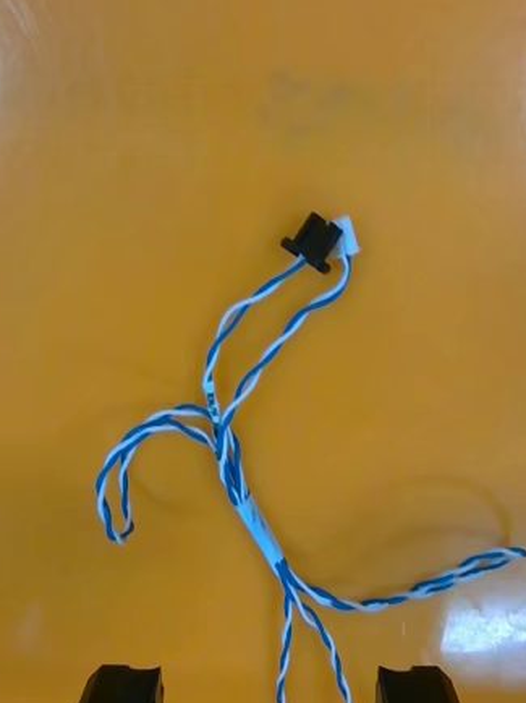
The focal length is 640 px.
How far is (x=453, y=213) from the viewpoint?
0.147 m

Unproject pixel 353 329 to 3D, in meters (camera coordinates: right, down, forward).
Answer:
(0.022, -0.005, 0.154)

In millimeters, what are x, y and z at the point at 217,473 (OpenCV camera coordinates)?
(-12, 32, 164)

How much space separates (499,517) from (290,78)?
12.2 centimetres

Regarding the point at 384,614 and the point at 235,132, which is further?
the point at 384,614

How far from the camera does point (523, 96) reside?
0.141 meters

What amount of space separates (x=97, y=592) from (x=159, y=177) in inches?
4.39

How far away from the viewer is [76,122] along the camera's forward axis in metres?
0.142

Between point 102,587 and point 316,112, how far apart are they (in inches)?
5.26

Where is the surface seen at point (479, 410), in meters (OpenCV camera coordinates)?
(0.055, 0.015, 0.160)

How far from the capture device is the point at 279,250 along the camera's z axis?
0.489ft

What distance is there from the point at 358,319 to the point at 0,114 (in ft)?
0.303

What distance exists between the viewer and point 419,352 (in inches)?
6.13

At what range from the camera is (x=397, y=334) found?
0.507 feet

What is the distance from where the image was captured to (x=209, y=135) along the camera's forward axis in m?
0.142

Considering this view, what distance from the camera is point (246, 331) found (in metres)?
0.154

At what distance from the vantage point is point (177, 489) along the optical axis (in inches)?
6.52

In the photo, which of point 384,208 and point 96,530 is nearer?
point 384,208

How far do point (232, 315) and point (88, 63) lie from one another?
2.46 inches

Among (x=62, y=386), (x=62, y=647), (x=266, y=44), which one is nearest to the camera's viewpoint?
(x=266, y=44)

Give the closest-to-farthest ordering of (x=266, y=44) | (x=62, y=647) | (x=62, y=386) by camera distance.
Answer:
(x=266, y=44), (x=62, y=386), (x=62, y=647)

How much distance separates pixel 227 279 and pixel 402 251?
4.1 centimetres
